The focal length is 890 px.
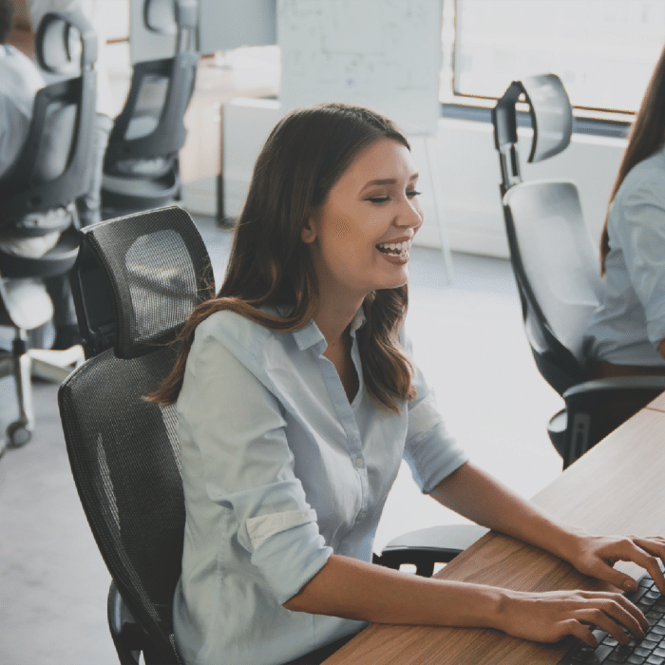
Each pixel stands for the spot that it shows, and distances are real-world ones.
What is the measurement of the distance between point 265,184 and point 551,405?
7.28ft

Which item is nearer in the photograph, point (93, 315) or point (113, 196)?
point (93, 315)

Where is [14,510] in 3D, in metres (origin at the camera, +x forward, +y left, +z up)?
(2.39, 0.85, -0.48)

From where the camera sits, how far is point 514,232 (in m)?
1.84

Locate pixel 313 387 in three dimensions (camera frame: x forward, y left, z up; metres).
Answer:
(1.10, 0.02, -0.07)

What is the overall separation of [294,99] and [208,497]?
3658 millimetres

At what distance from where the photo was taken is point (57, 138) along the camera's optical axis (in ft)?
8.75

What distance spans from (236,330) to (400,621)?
370mm

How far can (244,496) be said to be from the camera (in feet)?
3.18

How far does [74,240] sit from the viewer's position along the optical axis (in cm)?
281

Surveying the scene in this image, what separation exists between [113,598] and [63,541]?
1.21 metres

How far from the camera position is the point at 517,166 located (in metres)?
1.95

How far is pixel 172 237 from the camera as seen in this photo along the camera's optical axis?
1221 mm

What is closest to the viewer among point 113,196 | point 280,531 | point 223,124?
point 280,531

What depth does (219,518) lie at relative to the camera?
1059 millimetres

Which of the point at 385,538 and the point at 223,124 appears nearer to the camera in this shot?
the point at 385,538

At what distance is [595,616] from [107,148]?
9.06 ft

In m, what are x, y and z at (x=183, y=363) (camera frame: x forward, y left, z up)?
(1.12, 0.19, -0.04)

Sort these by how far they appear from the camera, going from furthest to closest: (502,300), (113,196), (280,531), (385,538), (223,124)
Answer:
(223,124), (502,300), (113,196), (385,538), (280,531)

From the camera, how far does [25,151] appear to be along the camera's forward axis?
2646 millimetres

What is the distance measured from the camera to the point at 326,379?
1.12 meters

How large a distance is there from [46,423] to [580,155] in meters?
2.74

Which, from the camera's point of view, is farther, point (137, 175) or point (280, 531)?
point (137, 175)
